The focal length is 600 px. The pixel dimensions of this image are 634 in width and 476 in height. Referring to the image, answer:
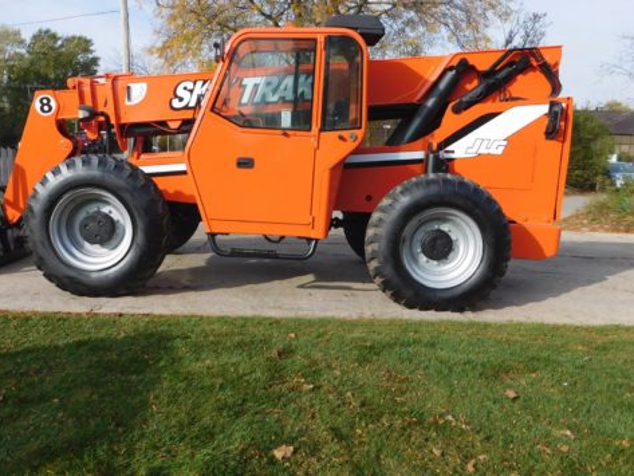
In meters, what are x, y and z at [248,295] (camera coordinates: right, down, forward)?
(-0.68, 0.58, 5.95)

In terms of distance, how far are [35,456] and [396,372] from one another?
2.24 meters

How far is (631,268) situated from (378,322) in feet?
15.8

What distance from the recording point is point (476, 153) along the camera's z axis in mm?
6058

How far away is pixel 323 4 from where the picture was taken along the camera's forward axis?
1676cm

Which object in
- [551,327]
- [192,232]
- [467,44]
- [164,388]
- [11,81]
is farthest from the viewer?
[11,81]

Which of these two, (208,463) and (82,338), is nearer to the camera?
(208,463)

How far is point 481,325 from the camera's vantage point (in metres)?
5.26

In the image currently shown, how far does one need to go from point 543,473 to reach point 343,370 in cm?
138

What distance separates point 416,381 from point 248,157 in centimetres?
270

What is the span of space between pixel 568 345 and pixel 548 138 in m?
2.12

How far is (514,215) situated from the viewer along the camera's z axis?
20.1ft

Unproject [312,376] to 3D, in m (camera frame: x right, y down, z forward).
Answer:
(-0.03, 0.89, 3.88)

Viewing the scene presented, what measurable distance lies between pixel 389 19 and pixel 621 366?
1560cm

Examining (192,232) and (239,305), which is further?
(192,232)

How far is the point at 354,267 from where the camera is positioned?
756cm

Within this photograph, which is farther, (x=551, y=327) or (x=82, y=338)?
(x=551, y=327)

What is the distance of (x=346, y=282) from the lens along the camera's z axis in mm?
6772

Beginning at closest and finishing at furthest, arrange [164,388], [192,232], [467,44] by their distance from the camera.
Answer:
[164,388], [192,232], [467,44]

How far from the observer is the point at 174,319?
485 centimetres

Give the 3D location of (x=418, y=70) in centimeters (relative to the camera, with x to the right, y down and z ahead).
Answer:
(104, -171, 619)

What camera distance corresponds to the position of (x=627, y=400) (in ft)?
12.4

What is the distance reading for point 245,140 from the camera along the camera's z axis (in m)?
5.56
